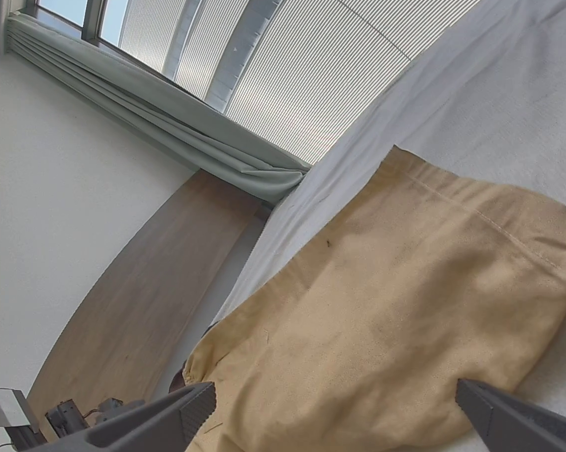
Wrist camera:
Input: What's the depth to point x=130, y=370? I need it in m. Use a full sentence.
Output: Point x=130, y=370 appears at a camera distance of 0.764m.
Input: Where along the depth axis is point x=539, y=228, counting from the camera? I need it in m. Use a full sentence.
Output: The distance between the lens and point x=539, y=228 is 0.065m.
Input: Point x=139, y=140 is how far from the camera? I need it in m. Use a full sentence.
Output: In camera coordinates, point x=139, y=140 has a depth of 1.359m.
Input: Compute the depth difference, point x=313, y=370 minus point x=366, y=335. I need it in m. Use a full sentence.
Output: From the camera, point x=313, y=370 is more distant than point x=366, y=335 by 0.022m.
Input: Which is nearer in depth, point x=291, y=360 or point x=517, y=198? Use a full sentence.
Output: Measured from the camera, the closer of point x=291, y=360 and point x=517, y=198 is point x=517, y=198.
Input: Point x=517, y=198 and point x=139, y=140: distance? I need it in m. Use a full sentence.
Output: The Euclidean distance from point x=517, y=198 to point x=139, y=140 measures 1.632m.
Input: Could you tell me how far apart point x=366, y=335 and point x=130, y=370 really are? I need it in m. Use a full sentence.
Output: The 3D distance between point x=366, y=335 and point x=130, y=370 comes to 0.973m.
